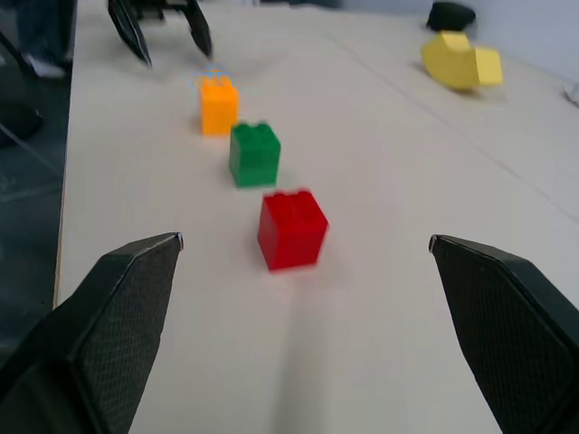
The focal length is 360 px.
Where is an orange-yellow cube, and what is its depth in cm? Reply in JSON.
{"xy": [218, 94], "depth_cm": 29.7}
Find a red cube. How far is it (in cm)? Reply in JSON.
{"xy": [292, 221], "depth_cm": 19.8}
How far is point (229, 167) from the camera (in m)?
0.284
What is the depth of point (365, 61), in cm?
54.2
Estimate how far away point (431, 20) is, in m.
0.807
